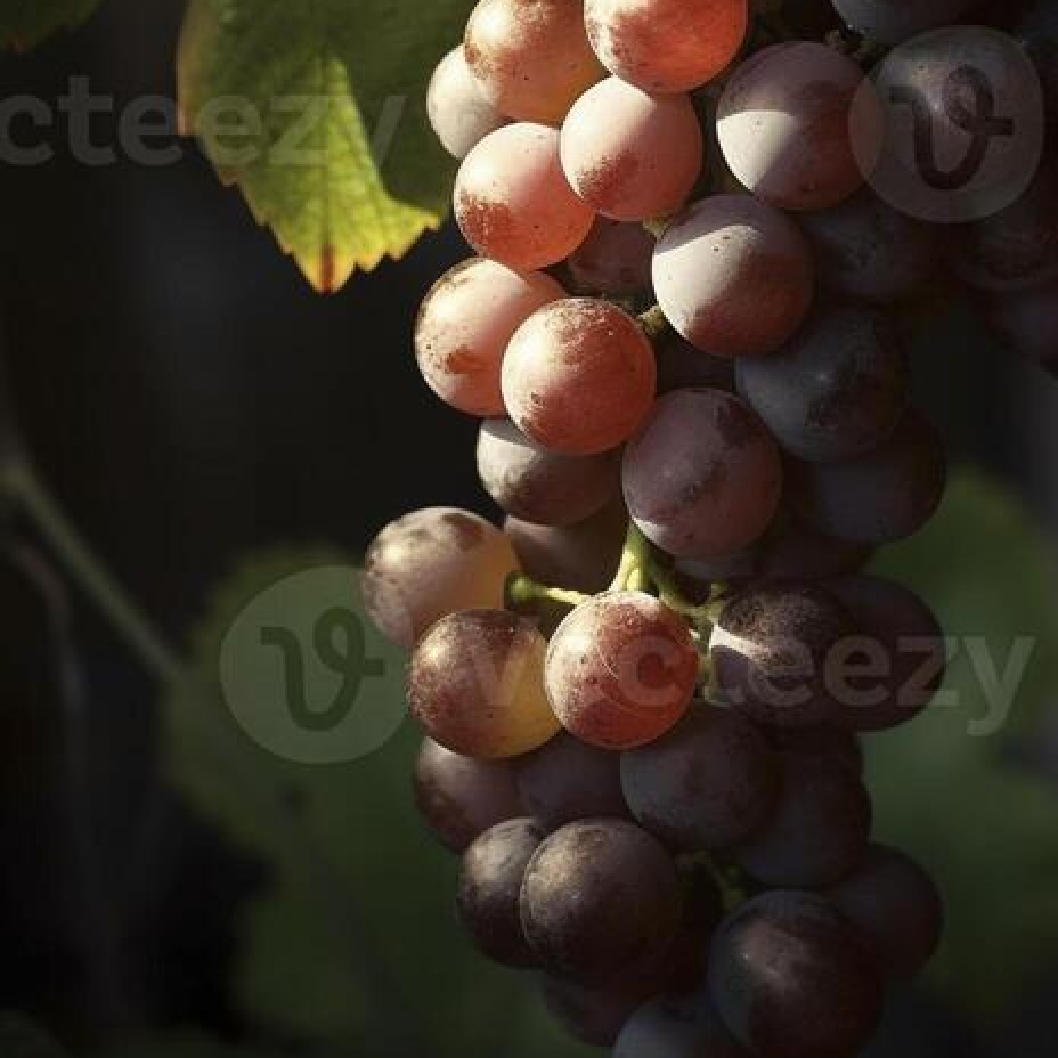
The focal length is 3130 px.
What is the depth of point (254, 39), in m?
0.364
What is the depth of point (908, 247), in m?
0.312
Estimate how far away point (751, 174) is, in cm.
30.6
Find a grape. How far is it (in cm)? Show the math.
Position in the image: (794, 981)
Edge pixels: (742, 904), (847, 1056)
Apparent size = √((847 − 742)² + (1056 − 904)²) = 185 px
Actual size ≈ 1.9 cm
Distance = focal length × actual size / apparent size = 3130 × 1.9 / 185 = 32.1 cm
